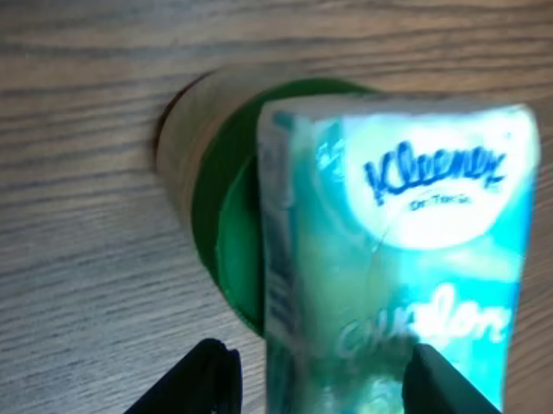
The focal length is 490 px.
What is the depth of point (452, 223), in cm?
8.8
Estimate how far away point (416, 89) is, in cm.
21.0
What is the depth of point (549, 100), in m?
0.24
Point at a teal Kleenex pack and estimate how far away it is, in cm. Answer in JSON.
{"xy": [397, 175], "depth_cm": 8.1}
